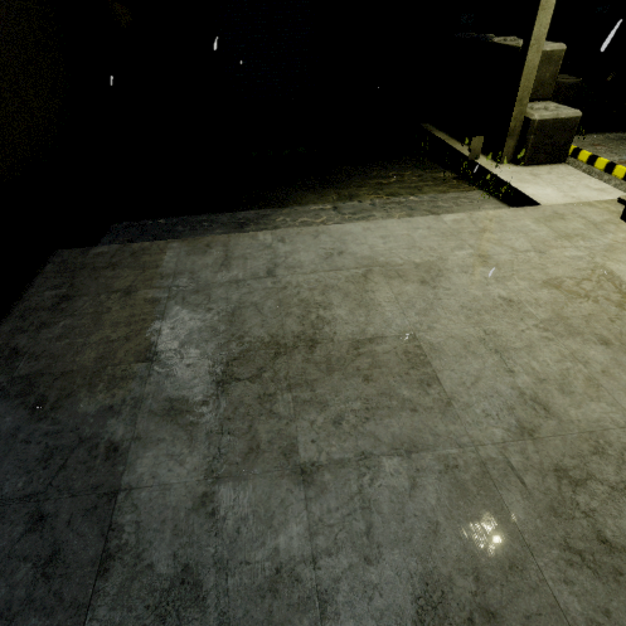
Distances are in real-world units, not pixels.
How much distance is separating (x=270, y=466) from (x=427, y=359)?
1.69m

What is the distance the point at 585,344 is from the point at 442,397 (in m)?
1.54

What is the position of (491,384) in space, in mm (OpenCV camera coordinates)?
(1467, 589, 3415)

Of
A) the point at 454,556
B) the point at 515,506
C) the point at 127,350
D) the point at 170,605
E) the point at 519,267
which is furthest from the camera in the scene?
the point at 519,267

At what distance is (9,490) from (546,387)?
4092 millimetres

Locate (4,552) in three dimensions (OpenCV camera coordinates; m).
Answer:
(-1.89, 1.46, 2.41)

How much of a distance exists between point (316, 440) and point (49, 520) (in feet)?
6.00

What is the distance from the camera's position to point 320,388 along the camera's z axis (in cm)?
341

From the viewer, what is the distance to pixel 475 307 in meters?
4.24

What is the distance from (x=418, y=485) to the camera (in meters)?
2.73

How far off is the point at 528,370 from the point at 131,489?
128 inches

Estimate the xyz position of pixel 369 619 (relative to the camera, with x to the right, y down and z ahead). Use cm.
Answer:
(29, 160, 216)

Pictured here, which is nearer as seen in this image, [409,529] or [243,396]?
[409,529]

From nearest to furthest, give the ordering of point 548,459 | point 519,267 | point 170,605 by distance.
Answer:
point 170,605 → point 548,459 → point 519,267

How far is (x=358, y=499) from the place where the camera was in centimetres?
266

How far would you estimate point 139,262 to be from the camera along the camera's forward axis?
5.13m

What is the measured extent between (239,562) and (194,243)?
13.6 ft

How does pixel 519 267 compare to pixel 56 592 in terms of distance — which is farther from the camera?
pixel 519 267

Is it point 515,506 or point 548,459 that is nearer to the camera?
point 515,506

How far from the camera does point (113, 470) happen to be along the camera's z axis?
9.28 feet

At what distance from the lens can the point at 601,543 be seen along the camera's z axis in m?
2.45

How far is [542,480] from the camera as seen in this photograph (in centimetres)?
276

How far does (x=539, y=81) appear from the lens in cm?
821
